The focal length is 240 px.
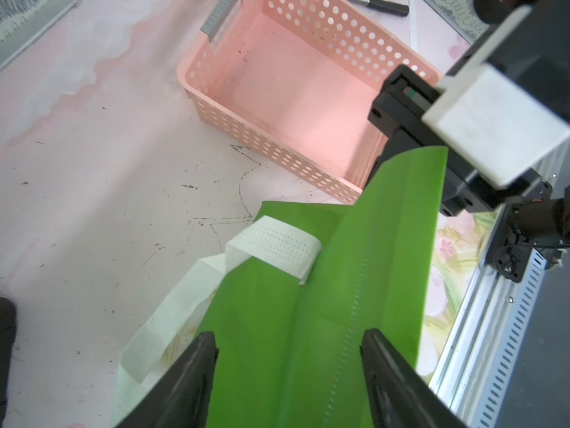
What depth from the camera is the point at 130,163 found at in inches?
12.36

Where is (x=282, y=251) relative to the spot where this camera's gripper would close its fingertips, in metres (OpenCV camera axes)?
(-0.003, -0.027, 0.048)

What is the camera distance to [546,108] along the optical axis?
0.207 ft

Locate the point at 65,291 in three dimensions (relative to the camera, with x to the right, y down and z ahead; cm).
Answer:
(-25.6, 8.5, 28.6)

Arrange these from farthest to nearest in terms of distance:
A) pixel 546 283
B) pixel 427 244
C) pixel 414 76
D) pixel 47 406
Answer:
pixel 546 283 > pixel 47 406 > pixel 414 76 > pixel 427 244

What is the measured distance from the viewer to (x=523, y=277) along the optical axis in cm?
42.3

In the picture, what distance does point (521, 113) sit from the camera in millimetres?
66

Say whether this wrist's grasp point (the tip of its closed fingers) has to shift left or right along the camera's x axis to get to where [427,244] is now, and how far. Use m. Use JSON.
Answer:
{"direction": "right", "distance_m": 0.057}

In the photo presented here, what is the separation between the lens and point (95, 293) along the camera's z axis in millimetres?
292

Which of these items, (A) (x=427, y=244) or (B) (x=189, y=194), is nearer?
(A) (x=427, y=244)

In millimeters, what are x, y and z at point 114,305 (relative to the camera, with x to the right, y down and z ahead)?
(-205, 103, 295)

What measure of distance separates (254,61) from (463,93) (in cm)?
35.7

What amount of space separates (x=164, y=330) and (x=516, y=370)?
550mm

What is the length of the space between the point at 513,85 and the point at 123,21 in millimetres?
445

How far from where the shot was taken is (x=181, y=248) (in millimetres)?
316

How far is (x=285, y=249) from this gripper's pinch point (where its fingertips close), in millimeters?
55

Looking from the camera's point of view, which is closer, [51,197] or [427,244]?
[427,244]

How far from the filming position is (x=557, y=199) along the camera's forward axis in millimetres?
356

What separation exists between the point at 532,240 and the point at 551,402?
259 millimetres

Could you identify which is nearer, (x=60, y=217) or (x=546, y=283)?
(x=60, y=217)

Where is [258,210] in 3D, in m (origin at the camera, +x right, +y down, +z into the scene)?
(-0.038, -0.005, 0.342)

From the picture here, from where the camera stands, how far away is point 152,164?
1.047 feet

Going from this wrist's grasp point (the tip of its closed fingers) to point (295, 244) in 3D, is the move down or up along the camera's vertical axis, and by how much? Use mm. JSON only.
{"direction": "up", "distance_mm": 31}

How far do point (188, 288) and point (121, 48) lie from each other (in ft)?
1.096

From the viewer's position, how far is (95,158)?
0.306m

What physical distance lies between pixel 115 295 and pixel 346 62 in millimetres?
451

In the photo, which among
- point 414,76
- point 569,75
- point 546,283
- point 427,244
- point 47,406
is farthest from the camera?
point 546,283
